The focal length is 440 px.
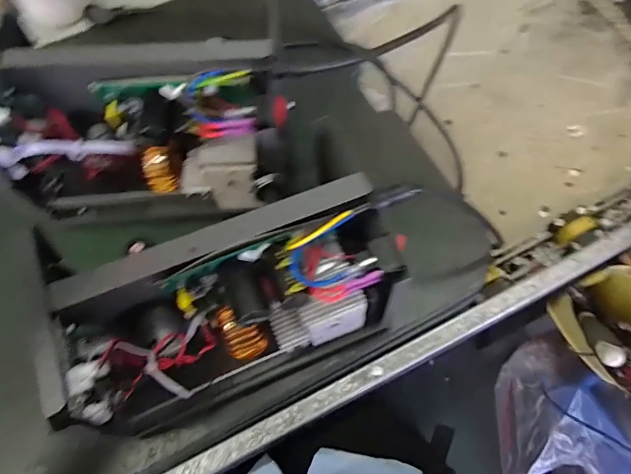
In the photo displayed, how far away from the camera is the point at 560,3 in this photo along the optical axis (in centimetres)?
78.0

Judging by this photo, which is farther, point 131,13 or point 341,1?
point 341,1

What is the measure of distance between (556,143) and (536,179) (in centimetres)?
7.8

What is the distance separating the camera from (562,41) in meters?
0.738

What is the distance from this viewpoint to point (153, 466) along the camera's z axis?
1.416 feet

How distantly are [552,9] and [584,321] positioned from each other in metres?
0.570

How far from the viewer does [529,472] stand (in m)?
0.760

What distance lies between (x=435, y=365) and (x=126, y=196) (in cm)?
94.7

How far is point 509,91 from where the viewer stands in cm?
70.4

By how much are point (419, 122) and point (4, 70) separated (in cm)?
49.1

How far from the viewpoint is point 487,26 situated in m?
0.752

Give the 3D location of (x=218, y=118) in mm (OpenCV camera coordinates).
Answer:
(-83, -101, 381)

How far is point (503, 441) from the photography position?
879 millimetres

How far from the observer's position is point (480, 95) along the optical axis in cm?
70.7

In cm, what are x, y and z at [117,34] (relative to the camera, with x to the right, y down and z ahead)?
(-29.6, -30.4, 67.7)

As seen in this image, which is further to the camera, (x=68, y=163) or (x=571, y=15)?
(x=571, y=15)

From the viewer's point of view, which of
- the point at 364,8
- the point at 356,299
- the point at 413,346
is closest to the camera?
the point at 356,299

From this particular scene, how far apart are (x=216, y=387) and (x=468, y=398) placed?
90.8cm

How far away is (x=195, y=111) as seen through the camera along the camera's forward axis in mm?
392

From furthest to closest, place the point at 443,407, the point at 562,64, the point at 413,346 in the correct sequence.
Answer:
the point at 443,407
the point at 562,64
the point at 413,346

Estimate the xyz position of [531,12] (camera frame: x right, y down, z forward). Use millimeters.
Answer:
(391, -406, 771)

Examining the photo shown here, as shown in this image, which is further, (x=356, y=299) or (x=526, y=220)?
(x=526, y=220)

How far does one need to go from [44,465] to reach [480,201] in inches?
23.64
